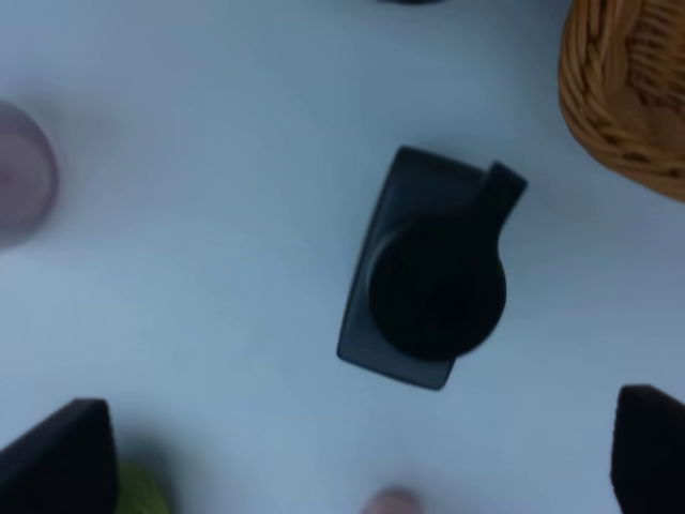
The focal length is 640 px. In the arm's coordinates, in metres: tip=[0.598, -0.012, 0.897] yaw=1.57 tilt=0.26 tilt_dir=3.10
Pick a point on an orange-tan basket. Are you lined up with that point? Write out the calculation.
Orange-tan basket: pixel (622, 61)
Spot straight below the gripper: (347, 283)
Error right in the picture ≈ 0.099 m
Error up in the picture ≈ 0.086 m
Picture right, in the arm's axes = (cos(yaw), sin(yaw)) = (cos(1.57), sin(1.57)) = (0.001, 1.000)
Picture up, in the arm's axes = (-sin(yaw), cos(yaw)) = (-1.000, 0.001)
Move = error right * picture right + error up * picture up = 0.099 * (0.001, 1.000) + 0.086 * (-1.000, 0.001) = (-0.086, 0.099) m
New position = tip + move = (0.598, -0.012) + (-0.086, 0.099) = (0.512, 0.087) m
Length of the move = sqrt((-0.086)^2 + 0.099^2) = 0.131 m
Lined up (within 0.02 m)? 0.131 >= 0.02, so no
